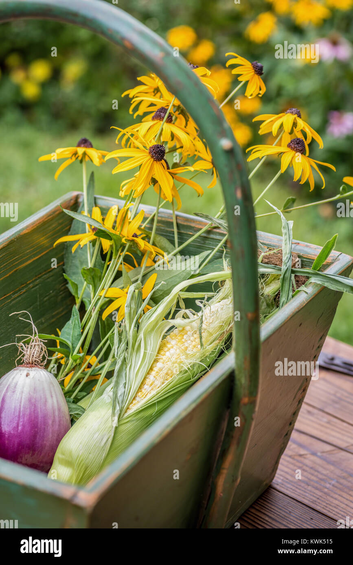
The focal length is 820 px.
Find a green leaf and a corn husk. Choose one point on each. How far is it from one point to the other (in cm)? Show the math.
Green leaf: pixel (285, 259), depth ≈ 70.6 cm
Corn husk: pixel (132, 376), depth ≈ 66.5 cm
Offset in the image plane ≈ 16.1 cm
Depth offset = 70.6 - 66.5 = 4.1 cm
Total distance = sqrt(offset in the image plane^2 + depth offset^2) = sqrt(16.1^2 + 4.1^2) = 16.6 cm
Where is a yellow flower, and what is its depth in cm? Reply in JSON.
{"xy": [292, 160], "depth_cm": 71.3}
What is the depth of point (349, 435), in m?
0.866
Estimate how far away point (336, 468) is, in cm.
82.1
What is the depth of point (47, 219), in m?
0.798
